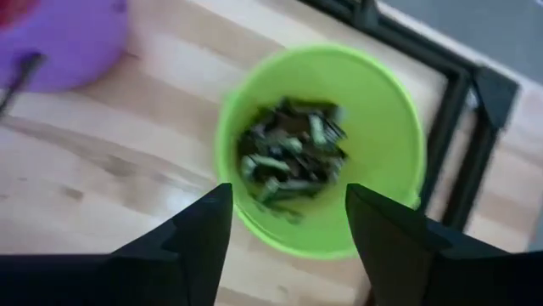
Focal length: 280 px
### which is nearer, the green bucket located at (399,153) or the surface at (450,213)
The green bucket located at (399,153)

### camera to the surface at (145,171) distance pls
Measure in cm. No need to be exact. Don't use digits.
Twenty-eight centimetres

### The surface at (357,266) is how far from the camera, in cm? No need to be exact. Don't use digits.
Thirty-two centimetres

### Quick one: depth of the surface at (146,40), in cm? No need to be exact. Don't use digits.
Twenty-eight centimetres

### Tell me how far into the scene the surface at (59,150) sits, measured from the camera. Measure in cm. No need to be exact. Don't use digits.
Twenty-seven centimetres

### Estimate the camera's range to the surface at (81,158). Measure in cm. No need to be exact. Don't use digits.
Twenty-seven centimetres

### Where along the depth axis is the surface at (203,51), counting from the camera, in cm? No need to be exact. Don't use digits.
Twenty-nine centimetres

